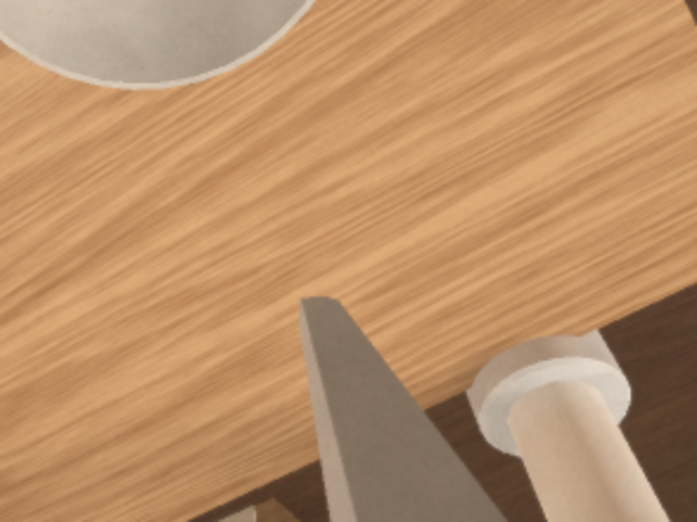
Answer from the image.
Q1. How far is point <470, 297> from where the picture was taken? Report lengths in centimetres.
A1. Approximately 53.4 centimetres.

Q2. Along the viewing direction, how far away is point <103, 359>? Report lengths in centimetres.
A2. I'd say 51.9 centimetres.

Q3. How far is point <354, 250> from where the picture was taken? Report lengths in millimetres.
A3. Approximately 495 millimetres.

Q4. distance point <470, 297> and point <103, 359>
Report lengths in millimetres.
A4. About 218 millimetres, straight-line.

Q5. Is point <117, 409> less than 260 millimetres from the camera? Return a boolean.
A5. false

